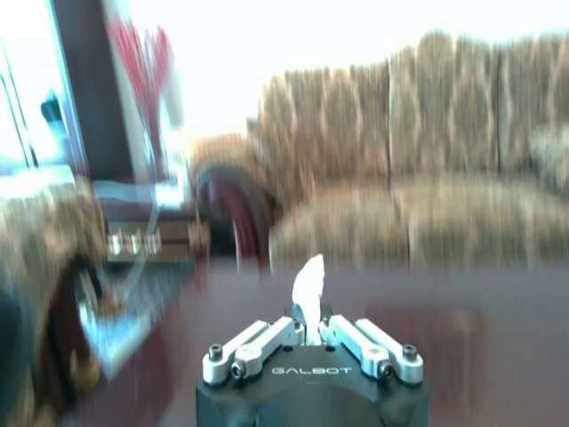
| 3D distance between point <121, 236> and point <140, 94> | 0.83 m |
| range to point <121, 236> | 1.40 m |
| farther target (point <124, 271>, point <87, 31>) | point <87, 31> |
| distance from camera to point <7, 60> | 1.79 m |
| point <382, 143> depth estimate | 1.54 m |
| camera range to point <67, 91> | 1.73 m |
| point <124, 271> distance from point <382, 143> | 1.42 m |
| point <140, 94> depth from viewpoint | 1.87 m |
